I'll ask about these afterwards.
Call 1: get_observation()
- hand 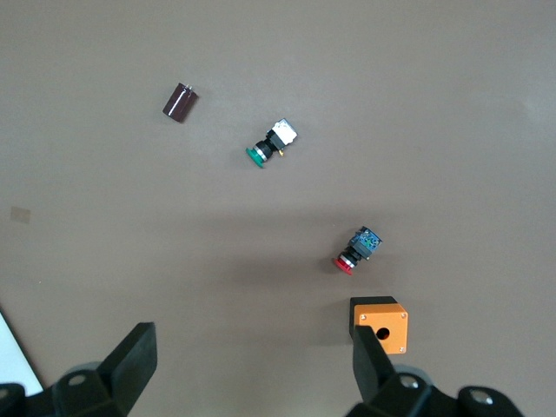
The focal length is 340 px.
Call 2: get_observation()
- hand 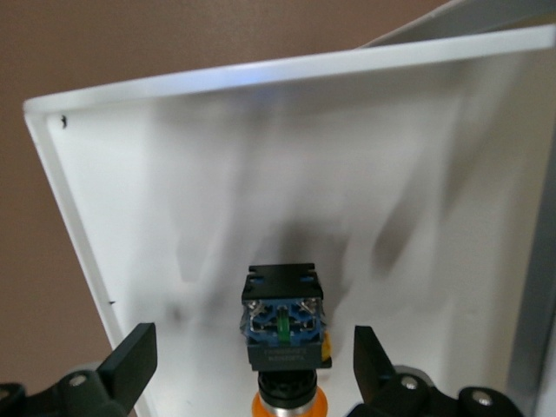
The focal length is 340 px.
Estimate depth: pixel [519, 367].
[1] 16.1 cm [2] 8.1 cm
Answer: [1] 16.1 cm
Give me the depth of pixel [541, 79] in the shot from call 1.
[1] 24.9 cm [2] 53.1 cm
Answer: [2] 53.1 cm
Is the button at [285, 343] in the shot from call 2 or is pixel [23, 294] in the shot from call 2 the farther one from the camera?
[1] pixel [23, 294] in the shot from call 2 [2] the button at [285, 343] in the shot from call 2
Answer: [1] pixel [23, 294] in the shot from call 2
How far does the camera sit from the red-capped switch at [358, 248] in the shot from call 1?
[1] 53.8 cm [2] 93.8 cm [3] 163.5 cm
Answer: [1] 53.8 cm
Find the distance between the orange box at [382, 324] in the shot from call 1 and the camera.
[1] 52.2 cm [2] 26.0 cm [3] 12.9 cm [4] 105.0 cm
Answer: [1] 52.2 cm
